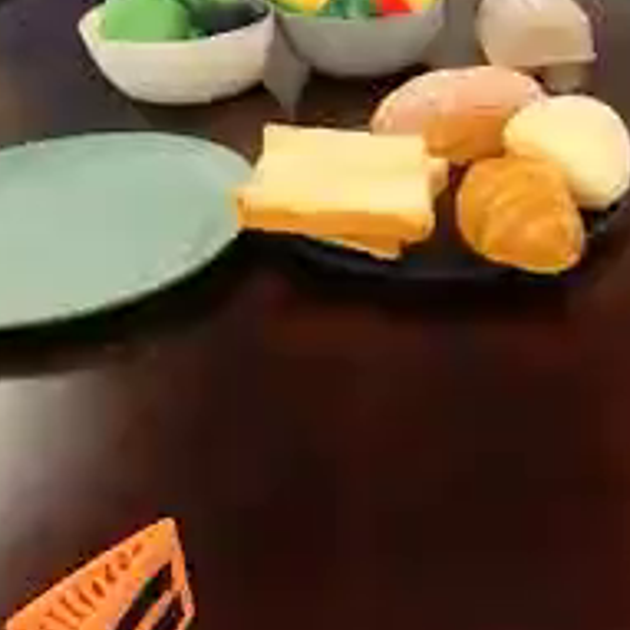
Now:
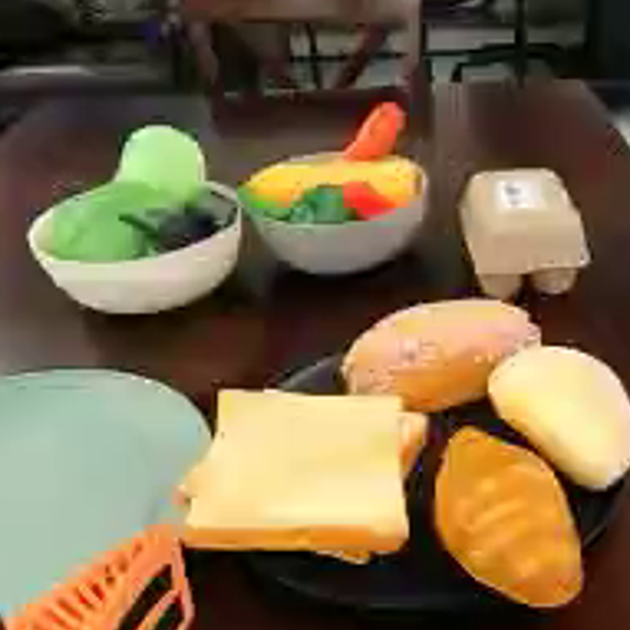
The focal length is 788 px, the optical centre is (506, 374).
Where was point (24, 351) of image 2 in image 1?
[79, 131]
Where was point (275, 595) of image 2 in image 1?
[319, 279]
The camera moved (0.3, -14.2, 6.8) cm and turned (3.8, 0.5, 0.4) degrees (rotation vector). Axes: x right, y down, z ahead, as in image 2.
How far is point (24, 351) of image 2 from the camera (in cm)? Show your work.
Same point in image 1: (79, 131)
Lens distortion: small
With the camera's turn undone = (79, 131) rotated by (-3.8, -0.5, -0.4) degrees = (76, 189)
Parallax in y = 189 - 351 = -162 px
Pixels from centre = 189 - 374 = -185 px
Depth = (focal length * move down - pixels from centre * move ahead) / parallax = (788 * (-14.2) - (-185) * 6.8) / (-162) = (-11189.6 - (-1258)) / (-162) = -9931.6 / (-162) = 61.3 cm
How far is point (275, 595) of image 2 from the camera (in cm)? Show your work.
Same point in image 1: (319, 279)
Lens distortion: small
With the camera's turn undone = (319, 279) rotated by (-3.8, -0.5, -0.4) degrees = (312, 333)
Parallax in y = 333 - 595 = -262 px
Pixels from centre = 333 - 374 = -41 px
Depth = (focal length * move down - pixels from centre * move ahead) / parallax = (788 * (-14.2) - (-41) * 6.8) / (-262) = (-11189.6 - (-278.8)) / (-262) = -10910.8 / (-262) = 41.6 cm
